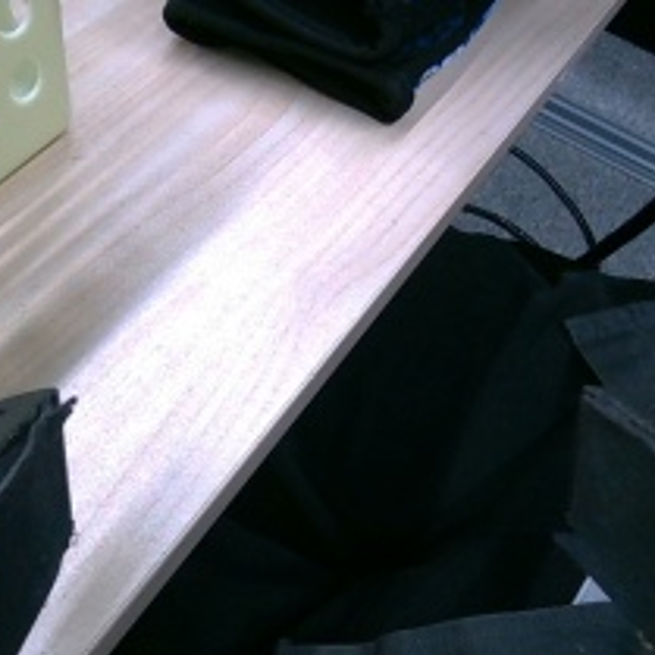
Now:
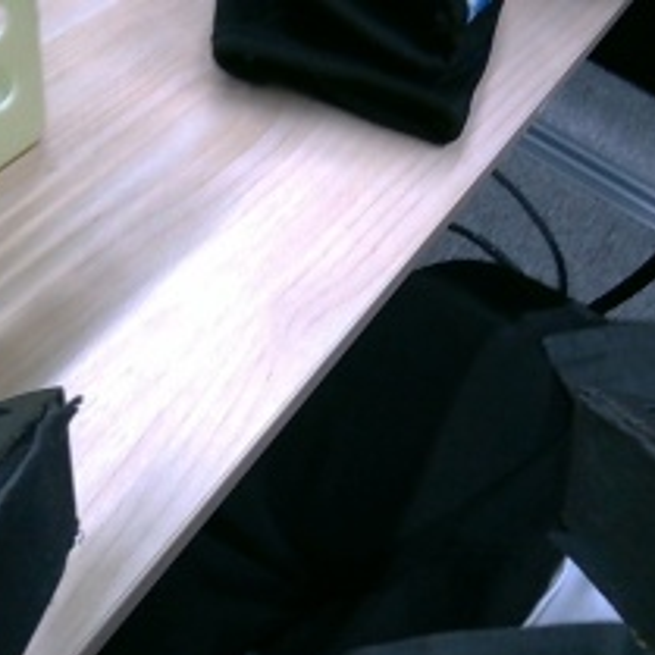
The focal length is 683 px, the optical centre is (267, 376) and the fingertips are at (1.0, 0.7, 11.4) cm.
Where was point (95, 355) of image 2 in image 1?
[126, 333]
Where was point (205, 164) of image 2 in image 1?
[225, 148]
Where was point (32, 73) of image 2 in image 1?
[57, 66]
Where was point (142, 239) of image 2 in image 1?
[167, 221]
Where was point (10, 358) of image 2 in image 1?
[47, 337]
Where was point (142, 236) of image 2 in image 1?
[167, 218]
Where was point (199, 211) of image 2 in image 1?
[221, 192]
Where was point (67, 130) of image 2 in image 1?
[91, 120]
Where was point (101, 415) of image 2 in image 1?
[135, 388]
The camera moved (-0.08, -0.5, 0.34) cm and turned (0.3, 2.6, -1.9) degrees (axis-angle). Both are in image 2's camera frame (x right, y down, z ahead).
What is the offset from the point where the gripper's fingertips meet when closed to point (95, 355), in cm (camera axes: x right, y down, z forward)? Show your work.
Same point in image 1: (126, 333)
Lens distortion: small
With the camera's turn undone = (126, 333) rotated by (-0.3, -2.6, 1.9) degrees = (95, 331)
Shift in y = 331 - 355 = -24 px
Pixels from centre = 331 - 376 = -45 px
Depth = (focal length × move down - pixels from centre × move ahead) / shift = (683 × (-0.5) - (-45) × 0.34) / (-24) = (-341.5 - (-15.3)) / (-24) = -326.2 / (-24) = 13.6 cm
Right of the camera = (x - centre x) × depth / focal length = (95 - 267) × 13.6 / 683 = -3.4 cm
Down from the camera = (y - centre y) × depth / focal length = (355 - 376) × 13.6 / 683 = -0.4 cm
Offset = (right, down, depth) - fingertips = (-3.4, -0.4, 13.6) - (1.0, 0.7, 11.4) = (-4.4, -1.1, 2.2) cm
Is that point where the fingertips would close? no
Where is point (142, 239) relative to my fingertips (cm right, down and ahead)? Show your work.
Same point in image 1: (167, 221)
Lens distortion: small
With the camera's turn undone = (167, 221) rotated by (-0.3, -2.6, 1.9) degrees = (140, 220)
Shift in y = 220 - 239 = -19 px
Pixels from centre = 220 - 376 = -156 px
Depth = (focal length × move down - pixels from centre × move ahead) / shift = (683 × (-0.5) - (-156) × 0.34) / (-19) = (-341.5 - (-53.04)) / (-19) = -288.46 / (-19) = 15.2 cm
Right of the camera = (x - centre x) × depth / focal length = (142 - 267) × 15.2 / 683 = -2.8 cm
Down from the camera = (y - centre y) × depth / focal length = (239 - 376) × 15.2 / 683 = -3.0 cm
Offset = (right, down, depth) - fingertips = (-2.8, -3.0, 15.2) - (1.0, 0.7, 11.4) = (-3.8, -3.7, 3.8) cm
Is that point where the fingertips would close? no
